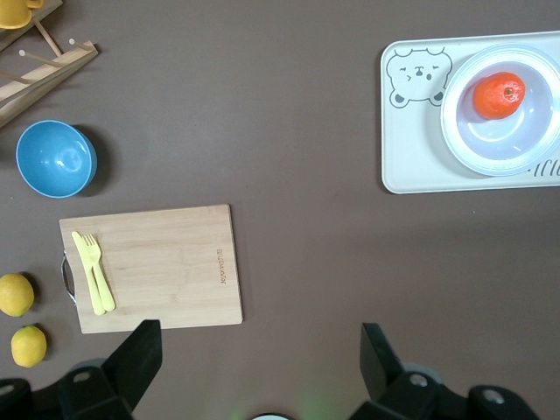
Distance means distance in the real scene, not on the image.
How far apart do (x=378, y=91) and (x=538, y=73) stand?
27.8 centimetres

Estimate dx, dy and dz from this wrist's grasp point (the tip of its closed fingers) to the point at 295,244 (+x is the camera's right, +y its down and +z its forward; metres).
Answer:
(0.035, -0.003, 0.493)

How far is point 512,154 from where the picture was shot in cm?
61.9

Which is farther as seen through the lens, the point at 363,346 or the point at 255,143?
the point at 255,143

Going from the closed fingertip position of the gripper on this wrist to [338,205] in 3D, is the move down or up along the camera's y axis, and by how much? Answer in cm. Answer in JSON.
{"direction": "up", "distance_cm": 7.9}

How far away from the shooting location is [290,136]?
624 millimetres

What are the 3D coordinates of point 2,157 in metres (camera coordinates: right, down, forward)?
(-0.535, -0.107, 0.642)

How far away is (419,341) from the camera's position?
682 mm

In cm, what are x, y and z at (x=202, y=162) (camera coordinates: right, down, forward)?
(-15.0, -9.6, 63.5)

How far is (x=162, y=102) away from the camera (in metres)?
0.619

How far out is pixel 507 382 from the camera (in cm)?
69.2

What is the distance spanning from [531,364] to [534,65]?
578mm

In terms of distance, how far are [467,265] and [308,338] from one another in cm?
34.4

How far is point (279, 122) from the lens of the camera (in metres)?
0.620

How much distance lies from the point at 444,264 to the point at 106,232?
65.7 centimetres

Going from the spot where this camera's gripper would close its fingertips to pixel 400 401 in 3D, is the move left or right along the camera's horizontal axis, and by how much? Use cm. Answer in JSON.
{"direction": "right", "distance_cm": 4.4}

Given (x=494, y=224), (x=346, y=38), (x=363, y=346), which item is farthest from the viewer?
(x=494, y=224)

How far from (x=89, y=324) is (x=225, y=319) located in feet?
0.908

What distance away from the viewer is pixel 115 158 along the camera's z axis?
63.7 centimetres

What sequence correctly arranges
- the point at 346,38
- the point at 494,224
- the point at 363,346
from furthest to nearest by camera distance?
the point at 494,224 → the point at 346,38 → the point at 363,346

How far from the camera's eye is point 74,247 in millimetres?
653

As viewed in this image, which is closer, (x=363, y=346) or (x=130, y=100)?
(x=363, y=346)

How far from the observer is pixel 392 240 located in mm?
650

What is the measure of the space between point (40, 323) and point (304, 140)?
0.655 m

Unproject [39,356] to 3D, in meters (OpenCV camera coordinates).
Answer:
(-0.487, 0.286, 0.674)

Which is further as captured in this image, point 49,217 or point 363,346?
point 49,217

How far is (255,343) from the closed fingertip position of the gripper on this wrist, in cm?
56.7
